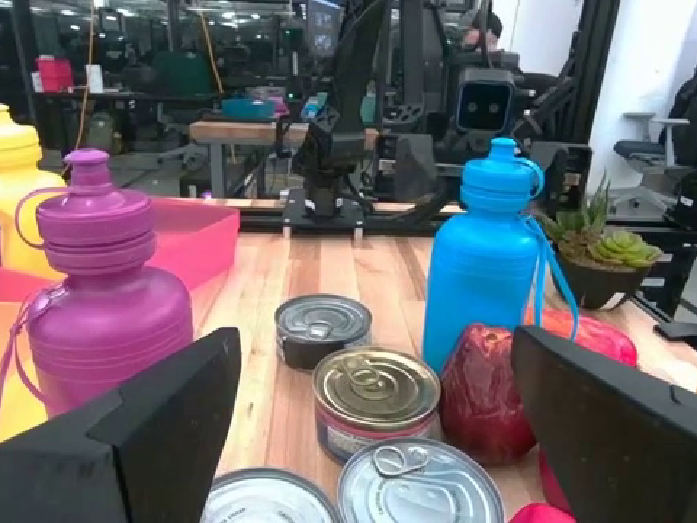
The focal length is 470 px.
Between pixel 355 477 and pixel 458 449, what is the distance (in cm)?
6.4

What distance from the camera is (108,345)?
0.196 meters

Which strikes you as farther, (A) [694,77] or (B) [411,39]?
(A) [694,77]

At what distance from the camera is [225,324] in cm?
46.0

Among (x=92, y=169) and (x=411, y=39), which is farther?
(x=411, y=39)

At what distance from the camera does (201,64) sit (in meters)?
3.539

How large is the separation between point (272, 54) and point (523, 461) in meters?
3.982

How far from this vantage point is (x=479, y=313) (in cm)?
32.9

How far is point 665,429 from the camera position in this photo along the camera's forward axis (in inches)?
2.54

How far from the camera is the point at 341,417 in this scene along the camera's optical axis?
0.286 metres

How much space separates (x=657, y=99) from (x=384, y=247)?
3.879 metres

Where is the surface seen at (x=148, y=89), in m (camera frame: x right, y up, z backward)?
(-1.535, 1.322, -3.582)

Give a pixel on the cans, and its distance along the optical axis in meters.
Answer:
(375,400), 0.302 meters

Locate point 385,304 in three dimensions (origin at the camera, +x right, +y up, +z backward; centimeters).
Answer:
(4.0, -4.7, -51.4)

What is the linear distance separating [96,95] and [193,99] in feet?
2.382

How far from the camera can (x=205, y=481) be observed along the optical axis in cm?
8.4

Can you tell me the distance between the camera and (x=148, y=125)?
402.3cm

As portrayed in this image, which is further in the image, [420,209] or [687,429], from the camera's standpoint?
[420,209]

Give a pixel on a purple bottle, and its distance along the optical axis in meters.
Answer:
[108, 311], 0.199 meters
